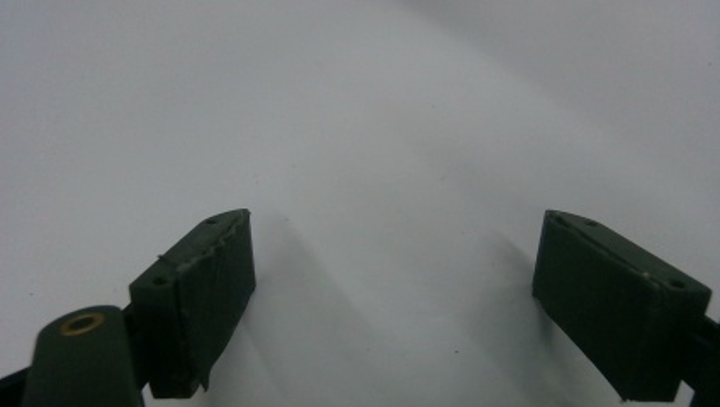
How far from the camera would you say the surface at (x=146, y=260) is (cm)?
10.6 cm

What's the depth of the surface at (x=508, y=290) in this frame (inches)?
4.0 in

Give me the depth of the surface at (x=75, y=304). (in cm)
10.0 cm

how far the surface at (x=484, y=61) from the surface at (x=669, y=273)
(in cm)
10.9 cm

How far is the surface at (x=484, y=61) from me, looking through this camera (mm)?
147 mm

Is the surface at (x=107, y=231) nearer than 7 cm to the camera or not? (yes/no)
no

